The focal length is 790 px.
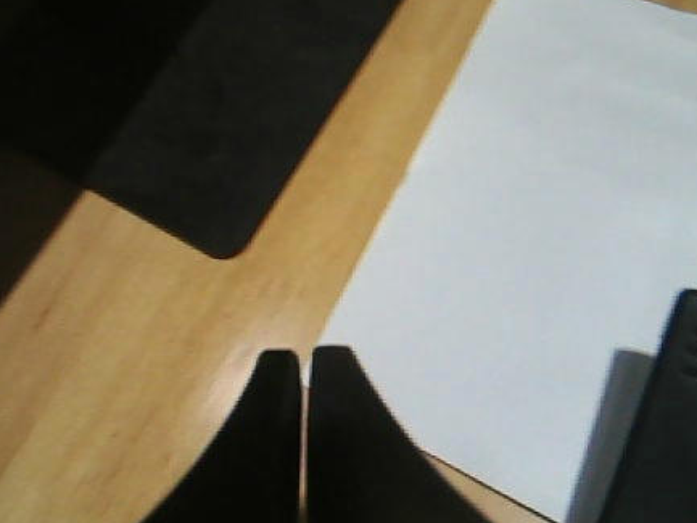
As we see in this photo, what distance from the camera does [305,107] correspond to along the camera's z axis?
0.35 meters

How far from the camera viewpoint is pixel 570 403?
28.4 cm

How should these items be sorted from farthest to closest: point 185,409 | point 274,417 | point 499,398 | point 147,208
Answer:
point 147,208 → point 185,409 → point 499,398 → point 274,417

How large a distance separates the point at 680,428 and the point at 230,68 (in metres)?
0.25

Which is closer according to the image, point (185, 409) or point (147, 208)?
point (185, 409)

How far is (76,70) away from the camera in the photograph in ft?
1.26

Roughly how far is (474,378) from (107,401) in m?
0.15

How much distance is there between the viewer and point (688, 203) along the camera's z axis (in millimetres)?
299

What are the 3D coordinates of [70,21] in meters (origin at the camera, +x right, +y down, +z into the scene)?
(-0.143, -0.123, 0.395)

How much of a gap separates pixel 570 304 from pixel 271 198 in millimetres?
128

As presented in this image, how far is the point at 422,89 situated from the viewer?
342mm

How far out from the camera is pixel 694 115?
31.1 cm

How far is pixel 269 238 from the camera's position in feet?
1.09

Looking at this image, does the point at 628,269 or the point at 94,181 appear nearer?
the point at 628,269

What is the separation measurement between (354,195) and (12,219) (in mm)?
166

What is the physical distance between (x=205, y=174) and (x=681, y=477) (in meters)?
0.22

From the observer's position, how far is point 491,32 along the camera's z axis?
0.34 meters

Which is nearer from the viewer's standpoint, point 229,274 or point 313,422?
point 313,422

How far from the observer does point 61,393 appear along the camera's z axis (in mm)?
331

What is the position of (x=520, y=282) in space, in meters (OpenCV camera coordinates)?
(0.064, 0.008, 0.301)

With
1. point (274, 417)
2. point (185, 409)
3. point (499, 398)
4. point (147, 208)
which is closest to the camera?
point (274, 417)

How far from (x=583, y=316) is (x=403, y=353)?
0.07 m

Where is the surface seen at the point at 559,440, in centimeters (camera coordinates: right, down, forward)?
(7.1, 6.0, 28.0)
